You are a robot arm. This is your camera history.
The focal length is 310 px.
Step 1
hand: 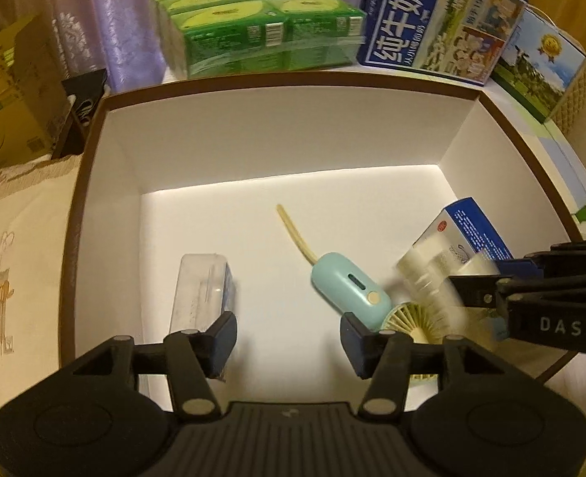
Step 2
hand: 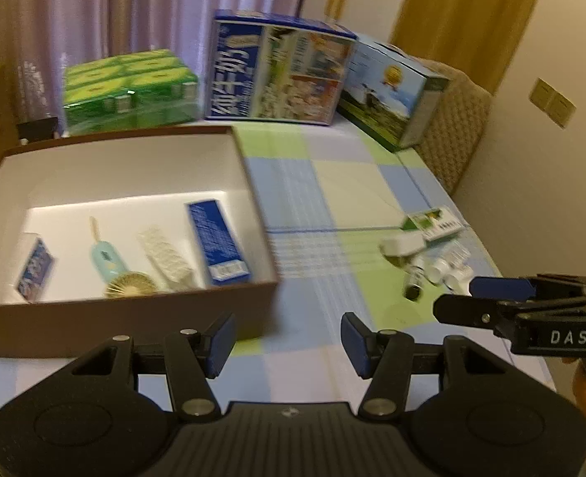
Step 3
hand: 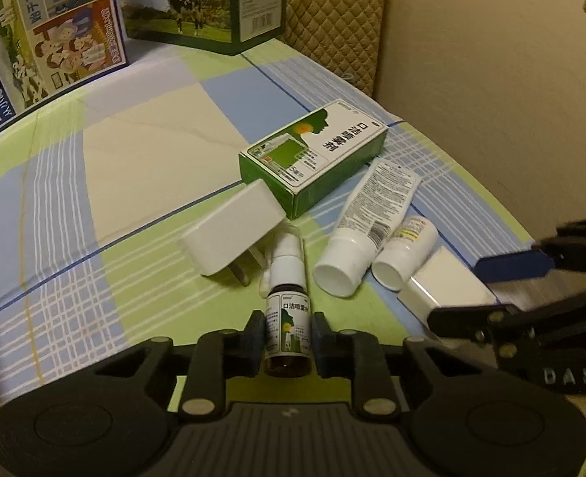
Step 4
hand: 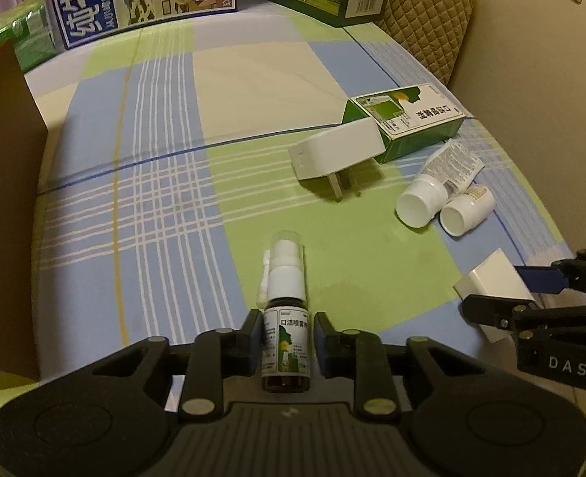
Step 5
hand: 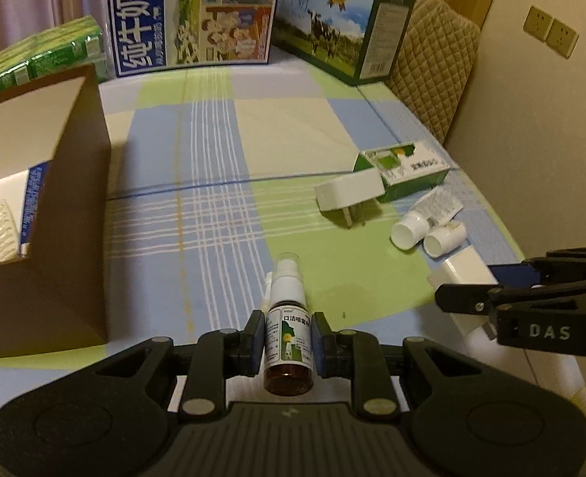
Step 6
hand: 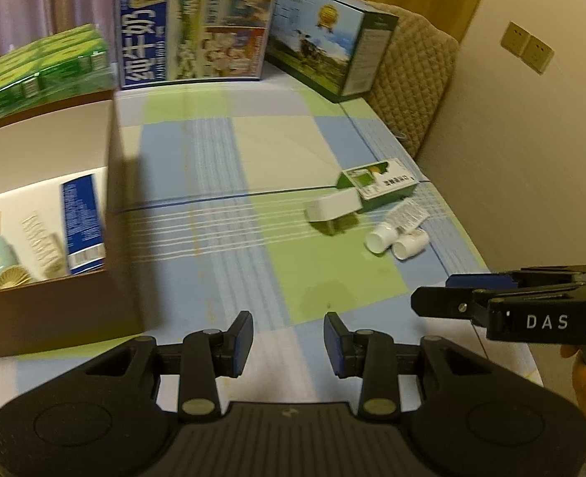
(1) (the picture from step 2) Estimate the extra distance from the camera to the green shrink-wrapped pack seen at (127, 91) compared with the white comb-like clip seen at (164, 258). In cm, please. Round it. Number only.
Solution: 13
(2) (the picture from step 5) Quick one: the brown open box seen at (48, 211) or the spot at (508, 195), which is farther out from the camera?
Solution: spot at (508, 195)
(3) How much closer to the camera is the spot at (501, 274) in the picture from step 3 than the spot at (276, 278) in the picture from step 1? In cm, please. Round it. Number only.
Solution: 9
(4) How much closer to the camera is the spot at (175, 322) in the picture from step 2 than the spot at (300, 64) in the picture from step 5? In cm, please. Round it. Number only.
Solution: 28
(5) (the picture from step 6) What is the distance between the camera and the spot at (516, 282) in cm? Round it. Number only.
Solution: 18
